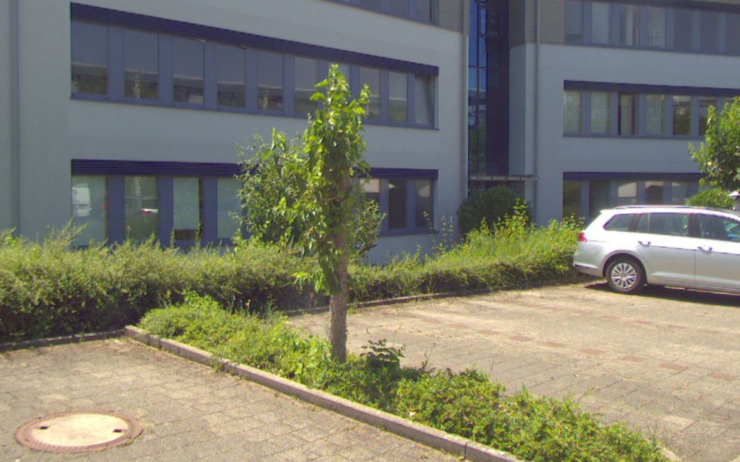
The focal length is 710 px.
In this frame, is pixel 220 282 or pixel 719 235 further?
pixel 719 235

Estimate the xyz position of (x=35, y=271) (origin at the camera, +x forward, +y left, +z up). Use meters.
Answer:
(6.83, 3.37, -0.40)

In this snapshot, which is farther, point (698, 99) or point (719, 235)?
point (698, 99)

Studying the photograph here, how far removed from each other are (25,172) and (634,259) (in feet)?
37.9

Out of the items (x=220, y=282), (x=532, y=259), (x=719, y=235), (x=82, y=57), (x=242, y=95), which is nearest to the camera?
(x=220, y=282)

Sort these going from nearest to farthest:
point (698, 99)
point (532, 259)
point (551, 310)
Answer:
point (551, 310) < point (532, 259) < point (698, 99)

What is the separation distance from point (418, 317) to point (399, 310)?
0.50m

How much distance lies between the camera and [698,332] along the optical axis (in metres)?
8.74

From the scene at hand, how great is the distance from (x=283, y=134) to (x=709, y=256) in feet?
28.9

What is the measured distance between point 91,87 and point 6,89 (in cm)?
193

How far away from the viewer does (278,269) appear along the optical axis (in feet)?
28.5

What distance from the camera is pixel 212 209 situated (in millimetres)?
17086

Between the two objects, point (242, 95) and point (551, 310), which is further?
point (242, 95)

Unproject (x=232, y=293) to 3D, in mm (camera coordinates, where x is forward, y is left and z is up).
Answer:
(8072, 1601, -698)

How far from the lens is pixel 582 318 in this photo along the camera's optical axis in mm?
9354

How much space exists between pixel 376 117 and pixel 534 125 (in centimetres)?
608

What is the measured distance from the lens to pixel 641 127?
27.7 metres

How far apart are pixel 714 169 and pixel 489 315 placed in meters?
7.36

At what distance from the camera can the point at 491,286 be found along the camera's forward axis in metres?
11.9

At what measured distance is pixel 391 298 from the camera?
997 centimetres

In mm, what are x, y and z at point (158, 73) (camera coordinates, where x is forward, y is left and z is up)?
(15764, 4877, 3495)

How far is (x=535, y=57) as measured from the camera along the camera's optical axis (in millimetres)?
25536

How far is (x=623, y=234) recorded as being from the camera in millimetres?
12510
